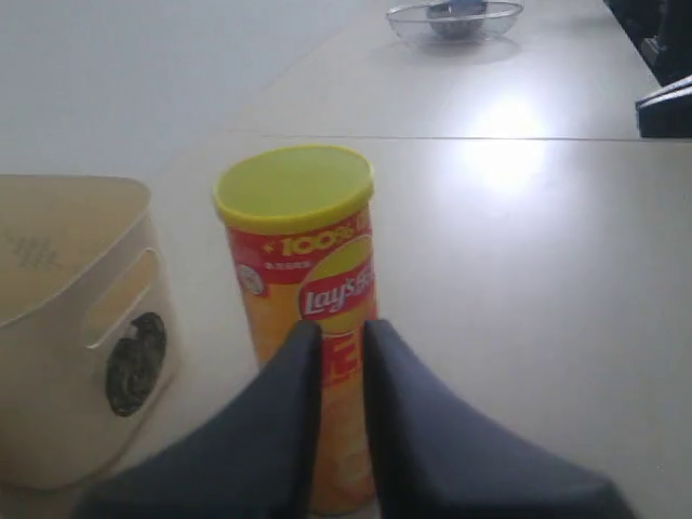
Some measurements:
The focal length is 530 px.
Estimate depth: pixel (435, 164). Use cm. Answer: 68.9 centimetres
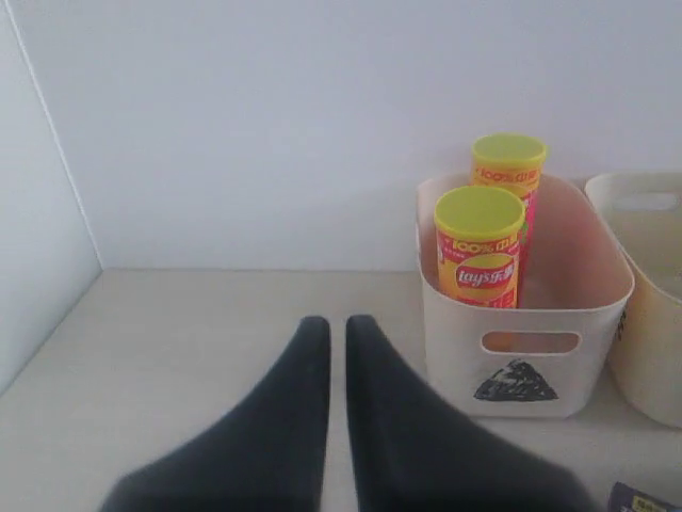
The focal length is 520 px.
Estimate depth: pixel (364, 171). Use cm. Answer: 64.7 centimetres
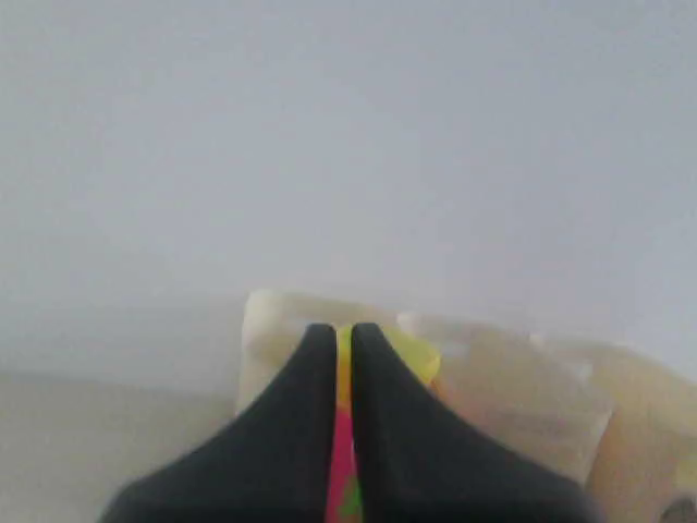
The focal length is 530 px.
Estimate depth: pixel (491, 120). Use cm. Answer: 67.7 centimetres
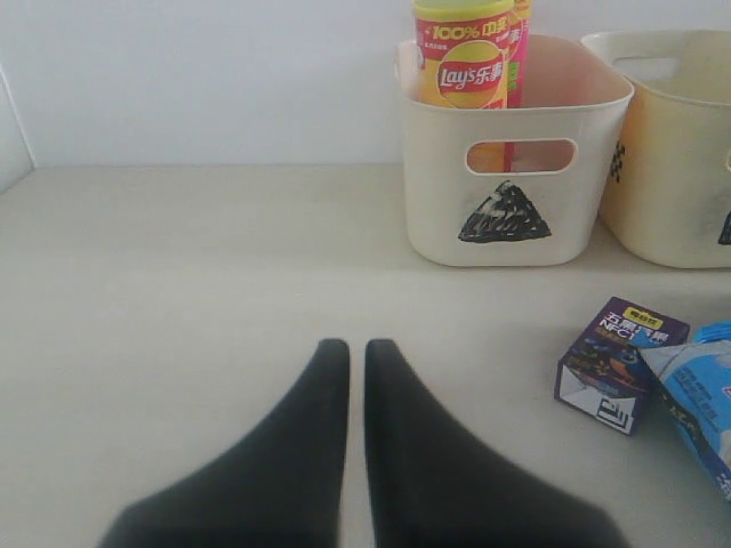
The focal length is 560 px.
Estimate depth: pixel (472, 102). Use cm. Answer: 41.0 centimetres
